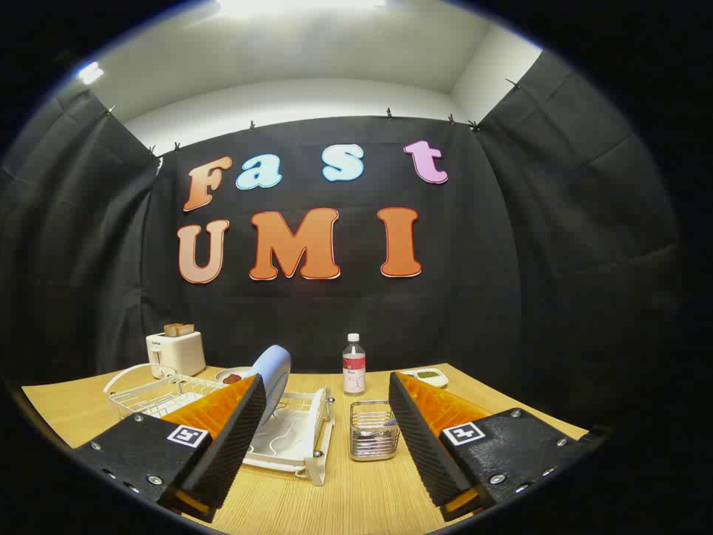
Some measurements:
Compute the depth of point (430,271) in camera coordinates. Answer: About 0.910 m
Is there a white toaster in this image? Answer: Yep
